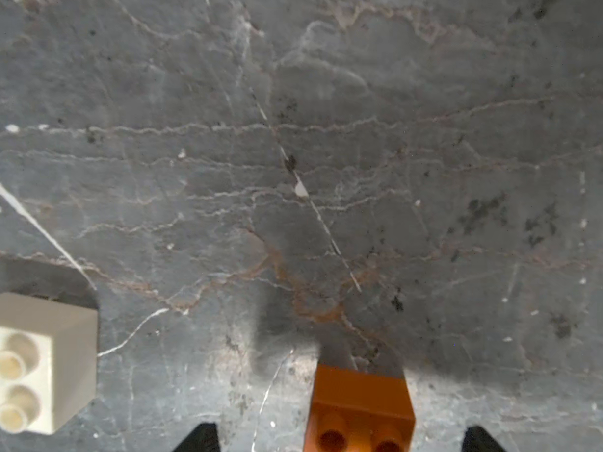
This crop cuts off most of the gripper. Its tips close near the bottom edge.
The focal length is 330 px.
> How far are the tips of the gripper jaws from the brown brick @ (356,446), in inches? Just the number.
0.2
